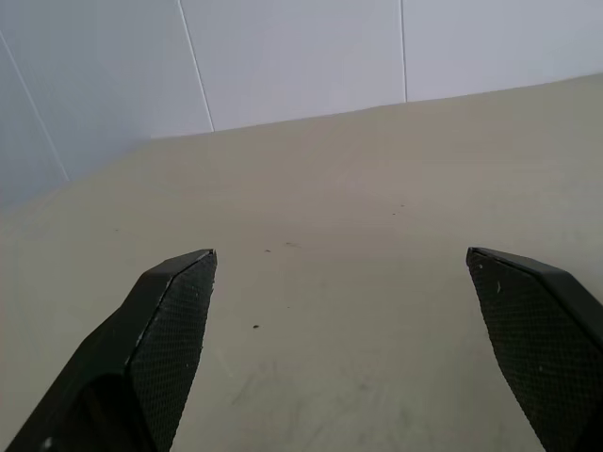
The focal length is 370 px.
Question: Depth estimate for the surface at (195, 39), please.
Answer: ~27.3 in

Question: Can you tell how far the surface at (177, 341) is from the camera?
Answer: ~2.9 in

Question: I'm trying to figure out how much farther back the surface at (376, 410) is than the surface at (183, 382). Any idea?
Answer: ~2.5 in

Question: depth of the surface at (356, 429)
Answer: ~5.3 in

Question: Which is closest to the camera between the surface at (274, 243) and the surface at (548, 340)?
Answer: The surface at (548, 340)

Question: Between the surface at (183, 382) and the surface at (274, 243), what's the distance?
Answer: ~7.8 in

Question: how far away is the surface at (548, 340) from the surface at (356, 429)
Answer: ~3.5 in

